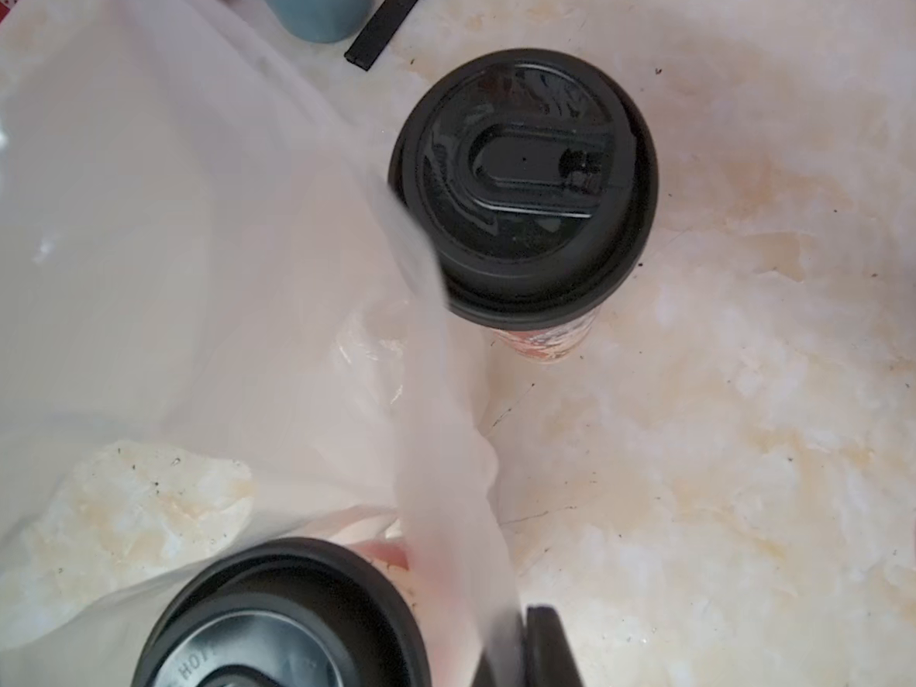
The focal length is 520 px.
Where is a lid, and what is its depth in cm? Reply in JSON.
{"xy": [522, 159], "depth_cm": 15.9}
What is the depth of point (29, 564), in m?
0.34
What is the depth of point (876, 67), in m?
0.35
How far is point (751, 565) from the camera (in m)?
0.30
